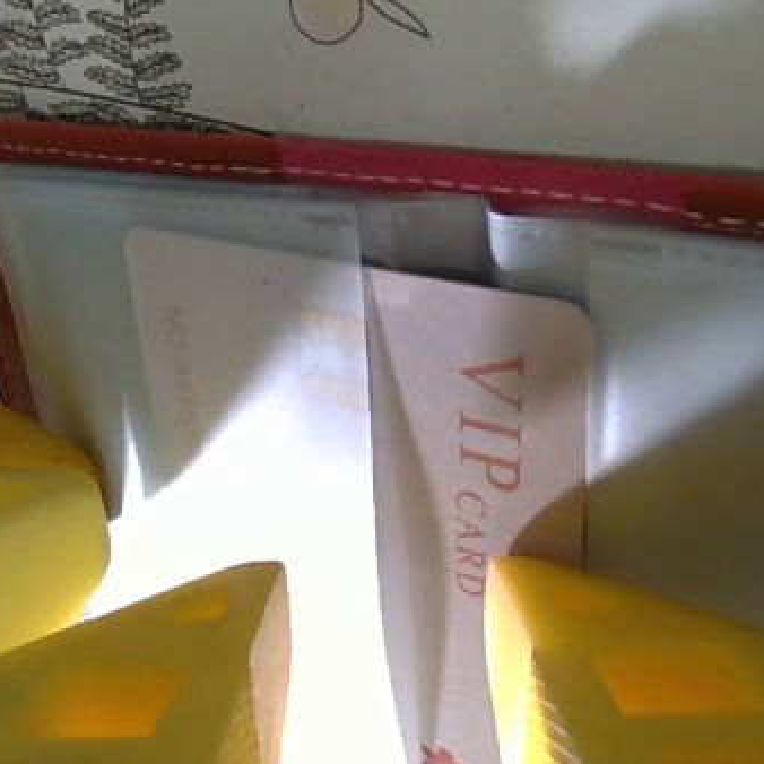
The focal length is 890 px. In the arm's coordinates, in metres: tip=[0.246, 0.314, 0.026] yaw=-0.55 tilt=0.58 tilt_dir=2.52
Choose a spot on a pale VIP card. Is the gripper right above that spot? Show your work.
Pale VIP card: at (480, 369)
Going straight down, the gripper lands at: (431, 554)
Gap right in the picture ≈ 0.005 m
Gap up in the picture ≈ 0.026 m
Picture right, in the arm's axes = (cos(yaw), sin(yaw)) = (cos(-0.55), sin(-0.55)) = (0.853, -0.523)
Picture up, in the arm's axes = (-sin(yaw), cos(yaw)) = (0.523, 0.853)
Move = gap right × picture right + gap up × picture up = 0.005 × (0.853, -0.523) + 0.026 × (0.523, 0.853) = (0.018, 0.020) m
Target = tip + move = (0.246, 0.314) + (0.018, 0.020) = (0.264, 0.334) m
Distance to move = √(0.018² + 0.020²) = 0.027 m
Lined up (within 0.02 m)? 0.027 ≥ 0.02, so no
